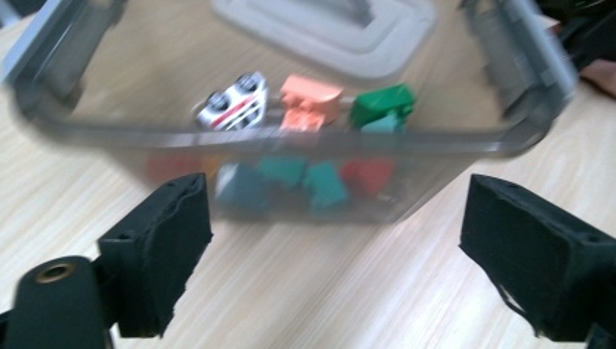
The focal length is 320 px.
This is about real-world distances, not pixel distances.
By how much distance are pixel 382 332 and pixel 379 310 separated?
14mm

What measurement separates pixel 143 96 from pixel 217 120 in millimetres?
54

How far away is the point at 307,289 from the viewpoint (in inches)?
8.72

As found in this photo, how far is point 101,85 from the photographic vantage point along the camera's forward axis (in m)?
0.18

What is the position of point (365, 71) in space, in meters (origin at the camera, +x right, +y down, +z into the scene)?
(0.058, -0.104, 0.321)

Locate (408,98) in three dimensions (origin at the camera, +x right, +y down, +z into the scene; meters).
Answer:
(0.083, -0.063, 0.263)

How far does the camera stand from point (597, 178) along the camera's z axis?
27.3cm

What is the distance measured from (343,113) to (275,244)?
13.8 cm

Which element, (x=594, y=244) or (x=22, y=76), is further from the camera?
(x=22, y=76)

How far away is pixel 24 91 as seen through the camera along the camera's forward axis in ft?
0.45

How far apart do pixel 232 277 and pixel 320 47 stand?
0.25 metres

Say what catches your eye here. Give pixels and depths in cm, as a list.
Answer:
- bin wall (291, 137): 12.6 cm
- orange brick (311, 100): 25.8 cm
- toy car (236, 100): 24.7 cm
- green brick (382, 104): 25.7 cm

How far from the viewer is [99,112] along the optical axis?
178 millimetres

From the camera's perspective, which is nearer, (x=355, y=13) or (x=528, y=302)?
(x=528, y=302)

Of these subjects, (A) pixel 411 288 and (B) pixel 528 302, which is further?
(A) pixel 411 288

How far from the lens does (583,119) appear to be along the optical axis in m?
0.30

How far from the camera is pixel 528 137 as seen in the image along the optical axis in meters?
0.13

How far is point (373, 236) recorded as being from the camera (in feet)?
0.79
